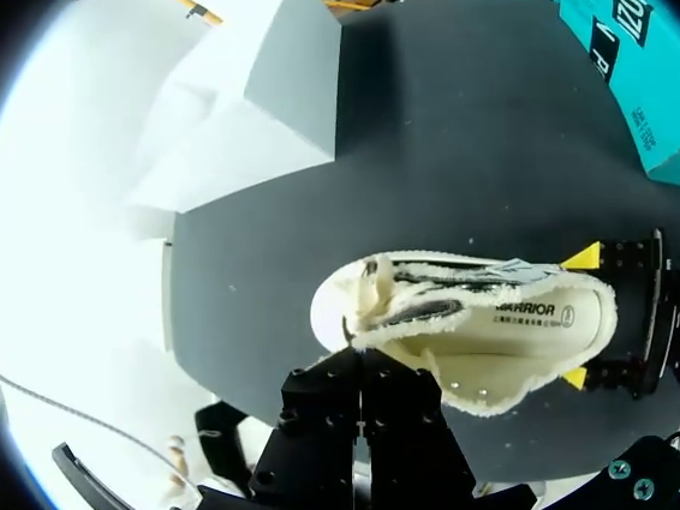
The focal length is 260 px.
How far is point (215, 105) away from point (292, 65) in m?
0.407

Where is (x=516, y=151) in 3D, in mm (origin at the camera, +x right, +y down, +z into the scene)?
(161, -97, 179)

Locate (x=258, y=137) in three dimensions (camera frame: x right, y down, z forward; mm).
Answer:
(-76, -108, 208)

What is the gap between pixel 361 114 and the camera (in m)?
0.263

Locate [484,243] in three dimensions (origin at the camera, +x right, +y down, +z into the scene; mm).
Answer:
(124, -11, 194)

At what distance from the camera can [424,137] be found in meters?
0.226

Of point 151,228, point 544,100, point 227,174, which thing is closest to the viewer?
point 544,100

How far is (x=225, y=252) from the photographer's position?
36.7 cm

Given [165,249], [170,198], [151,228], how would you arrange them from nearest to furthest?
[170,198], [165,249], [151,228]

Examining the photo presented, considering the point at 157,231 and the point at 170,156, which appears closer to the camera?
the point at 170,156

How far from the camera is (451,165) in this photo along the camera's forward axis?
212 millimetres

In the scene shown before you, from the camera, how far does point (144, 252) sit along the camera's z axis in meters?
0.897

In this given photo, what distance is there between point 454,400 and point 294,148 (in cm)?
25.1

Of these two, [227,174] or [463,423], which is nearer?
[463,423]

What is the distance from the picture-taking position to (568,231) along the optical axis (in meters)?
0.153

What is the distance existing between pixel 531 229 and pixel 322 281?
21.4 cm

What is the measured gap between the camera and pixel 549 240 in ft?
0.534

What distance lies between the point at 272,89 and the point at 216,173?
0.146m

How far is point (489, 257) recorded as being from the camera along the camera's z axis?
19.1cm

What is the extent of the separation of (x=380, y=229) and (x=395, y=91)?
6.52 inches

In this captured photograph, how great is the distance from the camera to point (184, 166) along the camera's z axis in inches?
9.46

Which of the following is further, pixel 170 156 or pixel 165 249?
pixel 165 249

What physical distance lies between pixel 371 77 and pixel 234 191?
0.837ft
